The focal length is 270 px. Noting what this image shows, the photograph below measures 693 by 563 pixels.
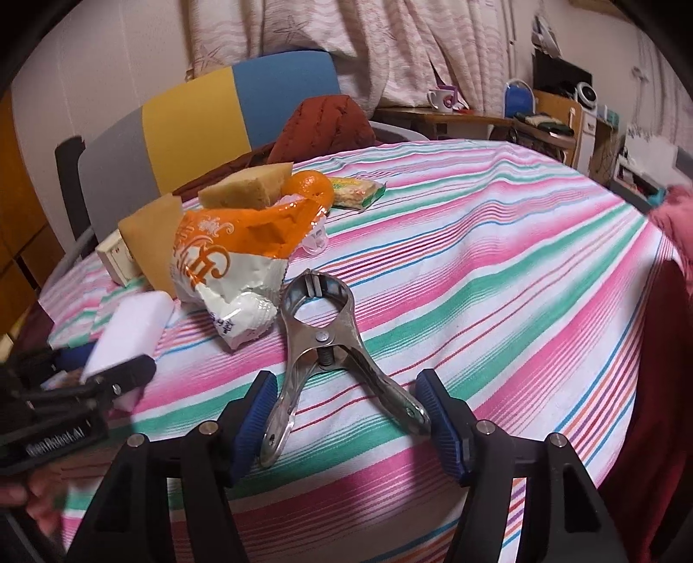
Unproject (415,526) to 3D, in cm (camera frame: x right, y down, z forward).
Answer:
(2.8, 8.7, 7.5)

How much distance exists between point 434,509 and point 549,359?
0.097 m

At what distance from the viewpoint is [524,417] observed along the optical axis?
96 mm

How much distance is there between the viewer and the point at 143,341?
142 mm

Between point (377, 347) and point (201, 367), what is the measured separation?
4.11 inches

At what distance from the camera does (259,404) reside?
0.092 m

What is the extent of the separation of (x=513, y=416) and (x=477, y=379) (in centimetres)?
2.7

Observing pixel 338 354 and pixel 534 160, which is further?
pixel 534 160

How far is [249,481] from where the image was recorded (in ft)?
0.306

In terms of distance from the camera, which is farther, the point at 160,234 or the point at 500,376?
the point at 160,234

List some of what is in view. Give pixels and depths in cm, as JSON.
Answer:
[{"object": "metal clamp", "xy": [331, 347], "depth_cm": 11.8}]

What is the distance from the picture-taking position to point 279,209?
12.6 centimetres

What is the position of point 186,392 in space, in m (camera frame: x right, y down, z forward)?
(-0.092, 0.051, 0.128)

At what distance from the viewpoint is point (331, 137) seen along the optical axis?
438 mm

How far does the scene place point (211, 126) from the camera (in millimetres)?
676

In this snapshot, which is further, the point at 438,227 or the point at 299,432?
the point at 438,227

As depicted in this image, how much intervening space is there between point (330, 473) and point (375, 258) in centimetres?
14.7

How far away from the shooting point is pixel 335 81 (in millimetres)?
724
